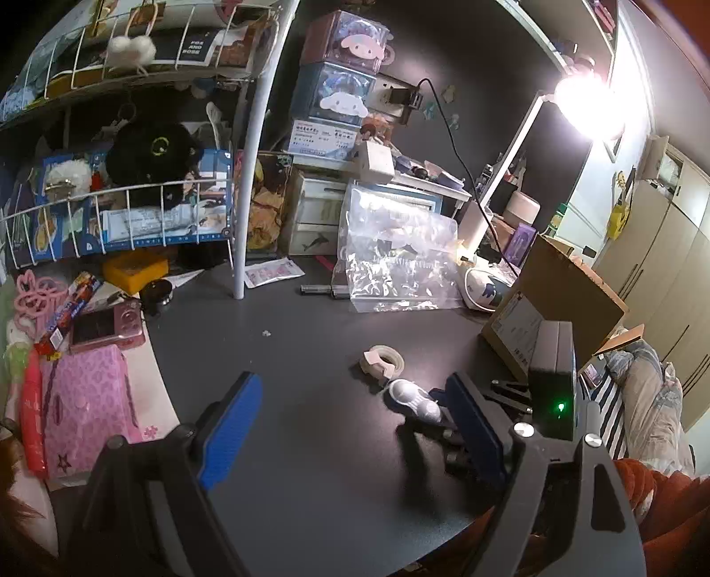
The distance between the camera and point [297, 381] comes out to 24.9 cm.
Looking through the camera, point [459, 270] is about 45.6 cm away.
The range from the camera to point [341, 496] is 17.2 cm.
